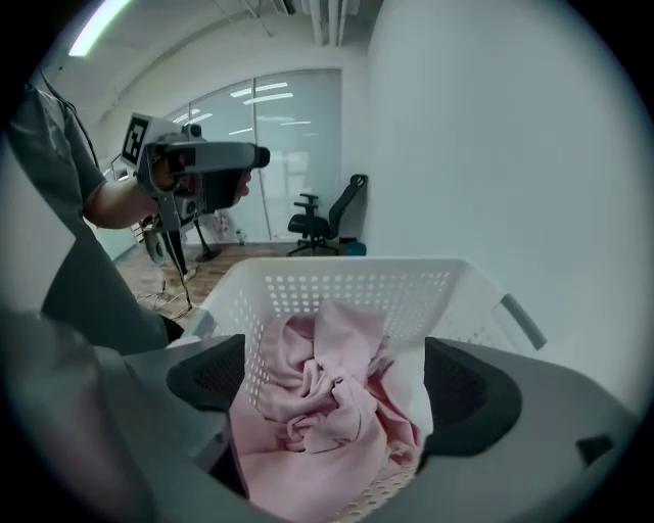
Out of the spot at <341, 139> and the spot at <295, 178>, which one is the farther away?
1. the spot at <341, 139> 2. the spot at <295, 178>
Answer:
2
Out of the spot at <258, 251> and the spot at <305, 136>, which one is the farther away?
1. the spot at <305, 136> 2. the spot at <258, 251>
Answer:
2
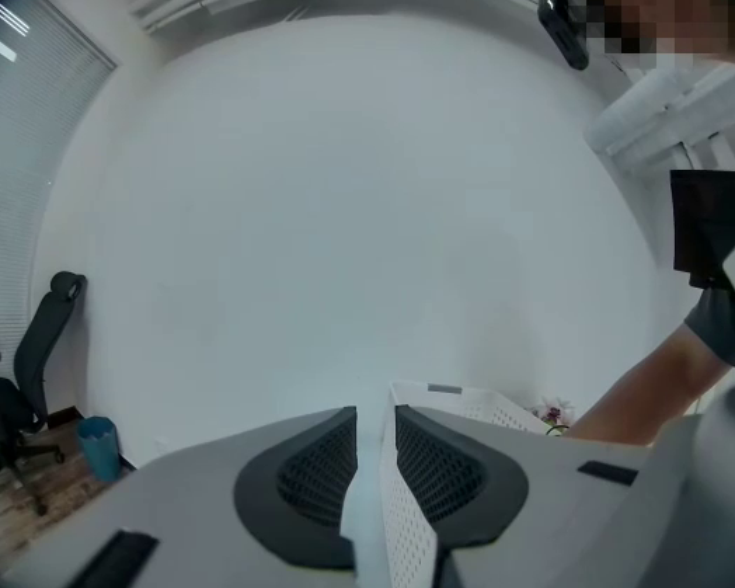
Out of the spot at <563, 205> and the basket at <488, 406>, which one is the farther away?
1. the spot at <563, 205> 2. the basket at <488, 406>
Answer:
1
